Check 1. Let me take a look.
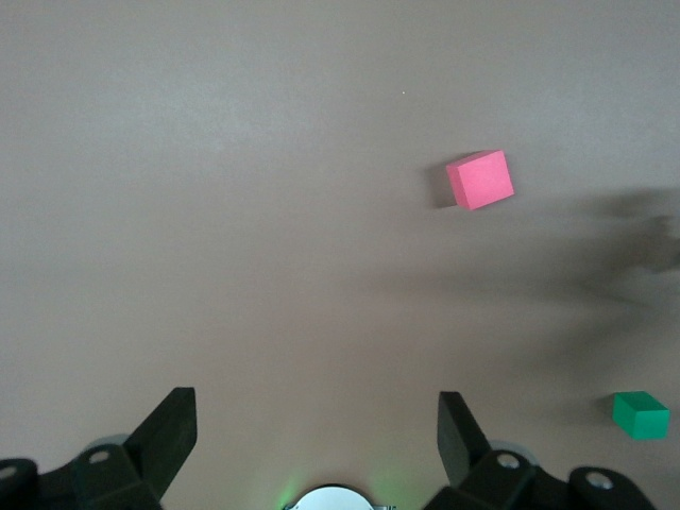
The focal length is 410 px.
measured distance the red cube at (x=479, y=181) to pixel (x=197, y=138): 38 cm.
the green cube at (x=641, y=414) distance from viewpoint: 61 cm.
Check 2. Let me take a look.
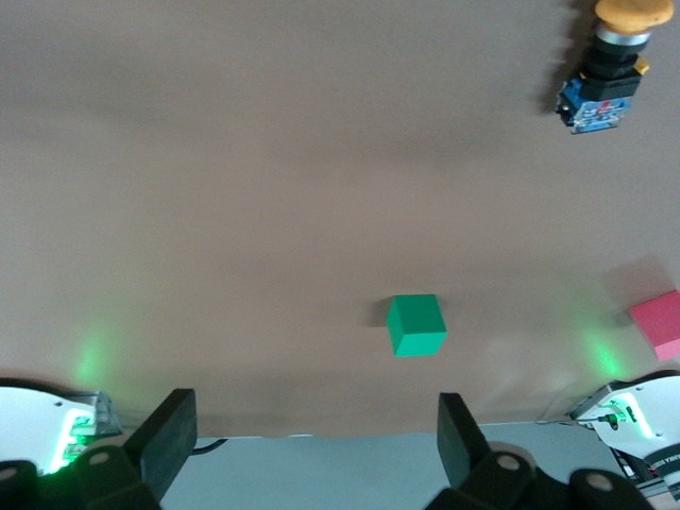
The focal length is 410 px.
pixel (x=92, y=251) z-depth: 35 cm.
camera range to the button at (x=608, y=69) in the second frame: 25 cm.
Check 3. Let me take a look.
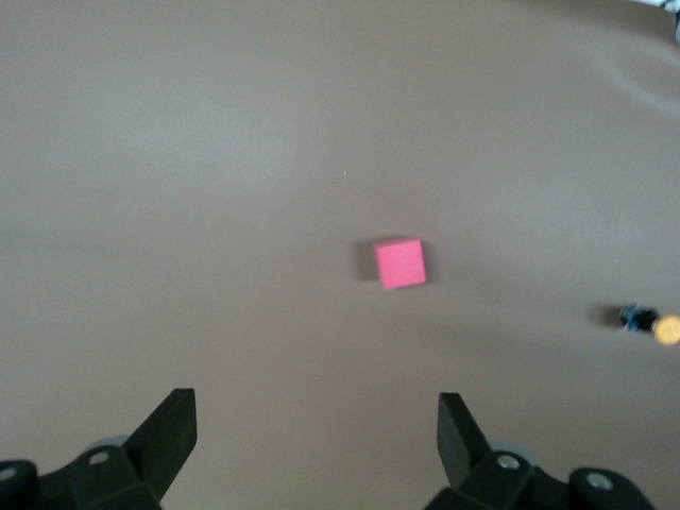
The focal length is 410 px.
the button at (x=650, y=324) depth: 59 cm.
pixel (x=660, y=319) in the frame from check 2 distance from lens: 52 cm.
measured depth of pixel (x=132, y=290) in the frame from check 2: 40 cm.
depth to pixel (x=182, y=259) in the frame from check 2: 37 cm.
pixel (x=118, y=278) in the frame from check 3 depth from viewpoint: 63 cm.
